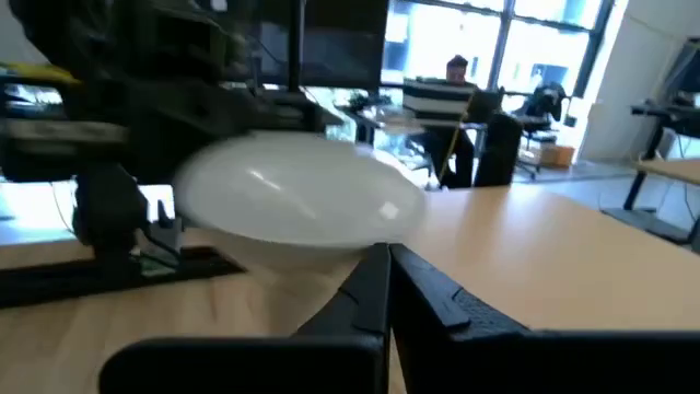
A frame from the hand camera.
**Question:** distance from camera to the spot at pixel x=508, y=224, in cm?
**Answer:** Estimated at 90.6 cm.

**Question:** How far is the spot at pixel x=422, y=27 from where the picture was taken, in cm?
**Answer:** Depth: 319.7 cm.

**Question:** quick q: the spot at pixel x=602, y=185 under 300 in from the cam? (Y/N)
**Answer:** Y

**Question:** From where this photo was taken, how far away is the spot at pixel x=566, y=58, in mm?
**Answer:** It's roughly 3657 mm from the lens.

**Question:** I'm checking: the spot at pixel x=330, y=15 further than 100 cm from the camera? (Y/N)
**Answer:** Y

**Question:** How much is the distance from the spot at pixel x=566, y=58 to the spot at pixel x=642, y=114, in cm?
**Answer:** I get 142.3 cm.

